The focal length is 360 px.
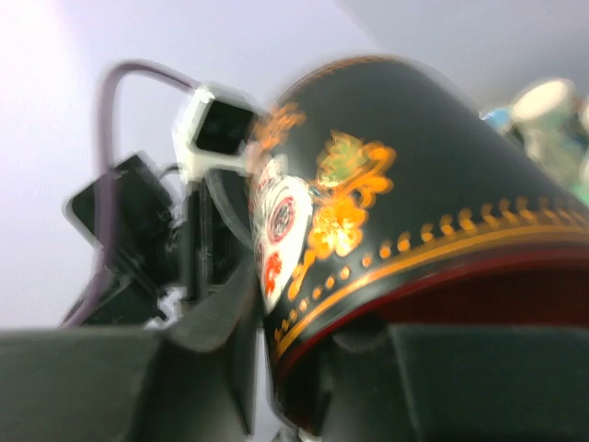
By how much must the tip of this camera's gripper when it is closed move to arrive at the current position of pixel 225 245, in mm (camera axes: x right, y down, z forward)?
(-39, -2, 81)

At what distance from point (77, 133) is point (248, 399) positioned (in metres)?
0.605

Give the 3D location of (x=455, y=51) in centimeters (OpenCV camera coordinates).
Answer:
(28.4, -29.5, 62.7)

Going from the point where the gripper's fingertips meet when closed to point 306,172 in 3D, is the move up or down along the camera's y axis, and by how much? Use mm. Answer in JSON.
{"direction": "up", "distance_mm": 32}

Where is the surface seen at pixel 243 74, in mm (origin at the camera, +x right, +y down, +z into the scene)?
(-87, -259, 642)

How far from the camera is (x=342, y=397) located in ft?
0.208

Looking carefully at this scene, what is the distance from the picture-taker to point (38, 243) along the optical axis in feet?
1.883

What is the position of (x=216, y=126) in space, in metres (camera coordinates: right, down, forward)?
(-0.052, -0.064, 0.249)

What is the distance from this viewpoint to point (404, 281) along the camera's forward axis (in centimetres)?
7.2

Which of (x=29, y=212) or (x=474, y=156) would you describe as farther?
(x=29, y=212)

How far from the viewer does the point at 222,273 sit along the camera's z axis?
227mm

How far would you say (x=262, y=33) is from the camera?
2.124 feet

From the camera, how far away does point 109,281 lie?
0.928ft

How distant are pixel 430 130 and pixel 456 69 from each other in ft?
2.226

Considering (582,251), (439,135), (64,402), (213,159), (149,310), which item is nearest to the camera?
(64,402)

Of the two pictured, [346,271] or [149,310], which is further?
[149,310]

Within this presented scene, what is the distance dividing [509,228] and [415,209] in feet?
0.061

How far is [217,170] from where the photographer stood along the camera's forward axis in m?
0.233

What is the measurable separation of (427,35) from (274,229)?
669mm

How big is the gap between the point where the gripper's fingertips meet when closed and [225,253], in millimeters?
90

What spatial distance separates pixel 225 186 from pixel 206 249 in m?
0.041

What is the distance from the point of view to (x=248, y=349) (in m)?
0.102

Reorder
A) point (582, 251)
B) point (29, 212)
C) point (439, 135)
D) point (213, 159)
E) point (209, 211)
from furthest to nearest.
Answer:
1. point (29, 212)
2. point (213, 159)
3. point (209, 211)
4. point (439, 135)
5. point (582, 251)

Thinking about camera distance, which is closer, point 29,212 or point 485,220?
point 485,220

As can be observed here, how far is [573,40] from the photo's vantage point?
0.493 m

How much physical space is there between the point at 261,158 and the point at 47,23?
24.85 inches

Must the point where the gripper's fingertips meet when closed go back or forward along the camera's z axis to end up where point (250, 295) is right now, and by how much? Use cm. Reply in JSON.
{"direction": "back", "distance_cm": 4.6}
